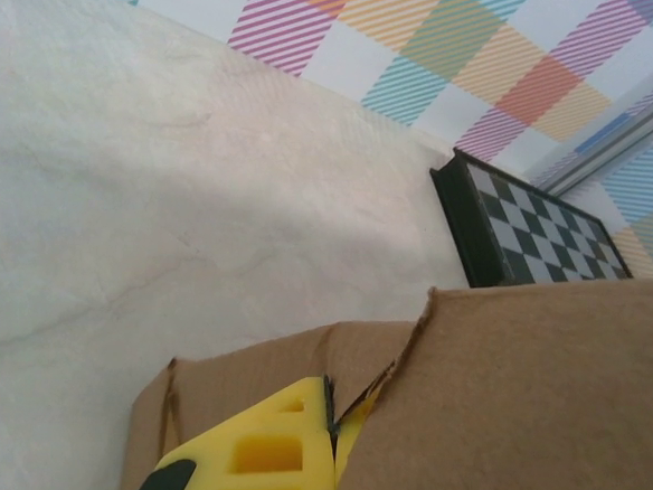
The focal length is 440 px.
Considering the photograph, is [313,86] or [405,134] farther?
[405,134]

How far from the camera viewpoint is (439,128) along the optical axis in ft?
1.993

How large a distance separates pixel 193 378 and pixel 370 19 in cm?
41.2

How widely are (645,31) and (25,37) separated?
66.1 cm

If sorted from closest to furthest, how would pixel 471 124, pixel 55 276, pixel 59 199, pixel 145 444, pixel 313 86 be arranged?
pixel 145 444 < pixel 55 276 < pixel 59 199 < pixel 313 86 < pixel 471 124

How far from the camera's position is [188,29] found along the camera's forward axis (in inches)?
16.93

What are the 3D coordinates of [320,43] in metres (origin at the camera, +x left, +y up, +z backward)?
(0.006, 0.216, -0.469)

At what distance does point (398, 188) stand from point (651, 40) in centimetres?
38.9

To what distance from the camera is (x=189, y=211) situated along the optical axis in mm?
311

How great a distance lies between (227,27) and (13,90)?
0.218 m

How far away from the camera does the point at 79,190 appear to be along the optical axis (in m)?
0.273

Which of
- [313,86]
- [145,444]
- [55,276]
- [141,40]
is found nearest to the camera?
[145,444]

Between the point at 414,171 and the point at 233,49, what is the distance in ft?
0.801

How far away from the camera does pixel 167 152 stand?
0.330 meters

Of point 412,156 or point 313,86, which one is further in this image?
point 412,156

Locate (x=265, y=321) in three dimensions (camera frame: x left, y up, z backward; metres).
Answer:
(0.041, -0.052, -0.296)

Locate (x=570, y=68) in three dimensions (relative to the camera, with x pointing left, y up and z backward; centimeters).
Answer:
(-31.7, 22.9, -56.2)

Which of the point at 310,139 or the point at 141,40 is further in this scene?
the point at 310,139

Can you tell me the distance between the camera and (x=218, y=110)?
389 mm

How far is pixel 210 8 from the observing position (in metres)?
0.419

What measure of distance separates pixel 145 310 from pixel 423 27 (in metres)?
0.411

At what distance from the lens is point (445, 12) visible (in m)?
0.465

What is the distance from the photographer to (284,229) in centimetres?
35.5
